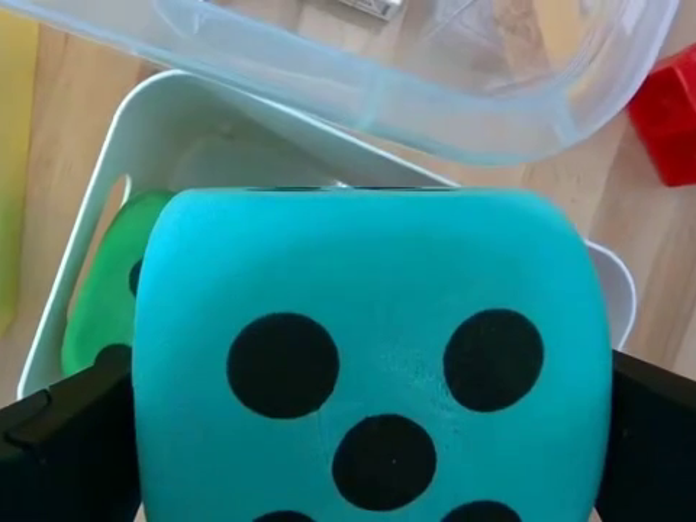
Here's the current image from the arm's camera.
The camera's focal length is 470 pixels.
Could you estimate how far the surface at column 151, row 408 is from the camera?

Maybe 0.069 m.

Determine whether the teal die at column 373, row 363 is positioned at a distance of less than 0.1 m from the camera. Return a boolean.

true

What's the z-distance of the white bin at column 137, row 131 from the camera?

I'd say 0.155 m.

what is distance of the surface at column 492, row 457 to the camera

Roughly 0.076 m.

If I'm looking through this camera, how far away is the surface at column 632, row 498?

The depth is 0.080 m.

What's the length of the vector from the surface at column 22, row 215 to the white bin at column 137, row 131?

Estimated: 0.102 m.

